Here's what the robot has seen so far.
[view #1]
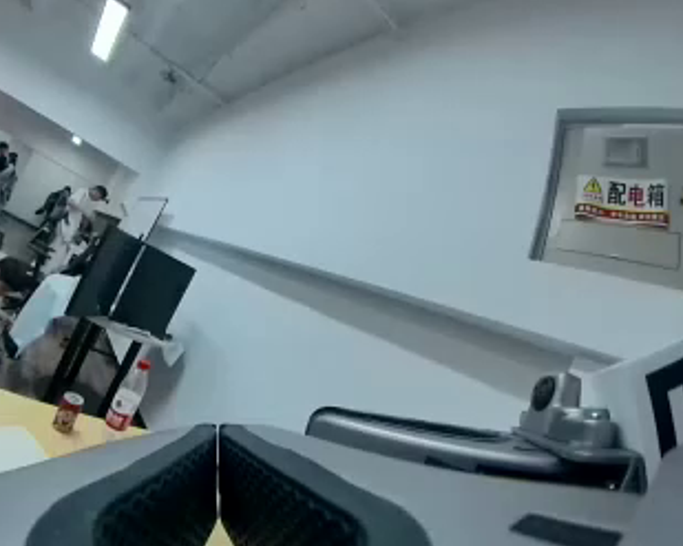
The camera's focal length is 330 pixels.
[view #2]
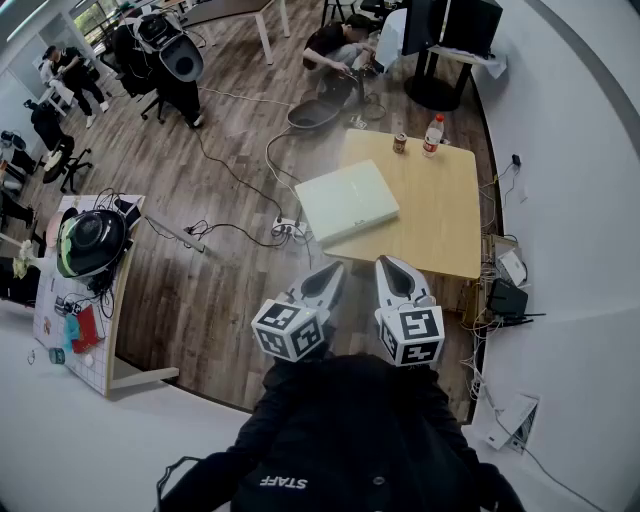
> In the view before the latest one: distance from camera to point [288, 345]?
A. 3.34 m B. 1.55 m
B
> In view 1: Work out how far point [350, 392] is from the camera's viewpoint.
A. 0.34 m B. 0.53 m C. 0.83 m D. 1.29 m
D
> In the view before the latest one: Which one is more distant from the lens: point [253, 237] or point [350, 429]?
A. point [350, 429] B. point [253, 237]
B
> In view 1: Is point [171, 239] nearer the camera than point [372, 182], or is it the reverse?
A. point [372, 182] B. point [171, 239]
A
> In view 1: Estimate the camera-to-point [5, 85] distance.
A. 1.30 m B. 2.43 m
B
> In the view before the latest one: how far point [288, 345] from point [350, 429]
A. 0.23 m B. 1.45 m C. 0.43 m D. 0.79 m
B
